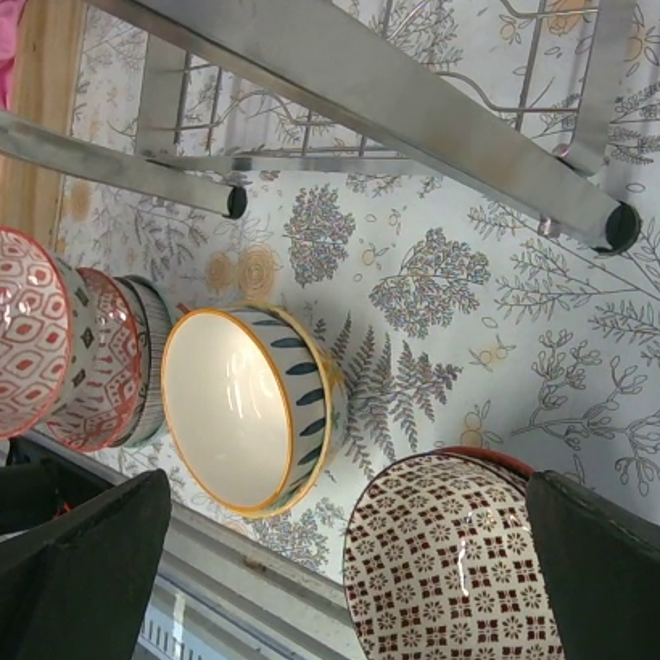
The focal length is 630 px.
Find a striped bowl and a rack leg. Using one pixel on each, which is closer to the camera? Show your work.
Striped bowl: at (245, 404), depth ≈ 37.8 cm
Rack leg: at (274, 34), depth ≈ 12.0 cm
Compare the depths: 12.0 < 37.8
Closer to the camera: rack leg
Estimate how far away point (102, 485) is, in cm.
11.3
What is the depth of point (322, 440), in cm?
32.7
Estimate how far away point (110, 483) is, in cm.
11.5
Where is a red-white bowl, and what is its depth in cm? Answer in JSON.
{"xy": [16, 305], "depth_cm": 36.4}
